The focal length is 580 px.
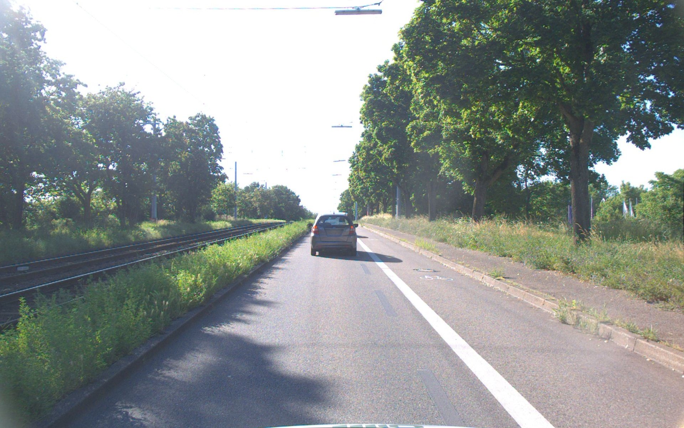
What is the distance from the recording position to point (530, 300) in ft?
35.0

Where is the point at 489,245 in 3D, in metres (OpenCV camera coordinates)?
(4.99, 1.16, 20.19)

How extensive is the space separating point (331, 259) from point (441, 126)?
36.5ft

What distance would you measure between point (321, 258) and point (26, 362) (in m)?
14.9

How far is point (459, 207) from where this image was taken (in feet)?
187

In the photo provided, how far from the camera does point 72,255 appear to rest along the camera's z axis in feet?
63.2

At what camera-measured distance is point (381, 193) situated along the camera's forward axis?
72023 mm

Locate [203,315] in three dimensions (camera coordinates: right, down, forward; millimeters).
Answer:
(-2060, 1429, 8219)

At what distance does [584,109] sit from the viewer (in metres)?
13.0

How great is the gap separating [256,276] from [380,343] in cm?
733

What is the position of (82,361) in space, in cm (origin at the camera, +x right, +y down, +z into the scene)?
(-212, 114, 458)

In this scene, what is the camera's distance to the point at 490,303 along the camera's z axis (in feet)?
33.0

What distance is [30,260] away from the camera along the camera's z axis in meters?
18.1

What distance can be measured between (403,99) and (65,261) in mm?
24457

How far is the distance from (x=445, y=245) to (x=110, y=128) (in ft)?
113

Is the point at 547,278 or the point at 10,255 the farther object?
the point at 10,255

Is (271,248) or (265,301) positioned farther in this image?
(271,248)

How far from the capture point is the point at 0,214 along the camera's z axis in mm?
45986

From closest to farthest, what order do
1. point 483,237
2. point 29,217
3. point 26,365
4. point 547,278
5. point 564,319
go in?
point 26,365 → point 564,319 → point 547,278 → point 483,237 → point 29,217

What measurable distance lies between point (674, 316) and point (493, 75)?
35.1 ft

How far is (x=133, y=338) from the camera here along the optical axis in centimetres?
570

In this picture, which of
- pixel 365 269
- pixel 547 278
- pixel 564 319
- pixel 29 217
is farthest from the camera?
pixel 29 217

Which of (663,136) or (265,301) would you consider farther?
(663,136)
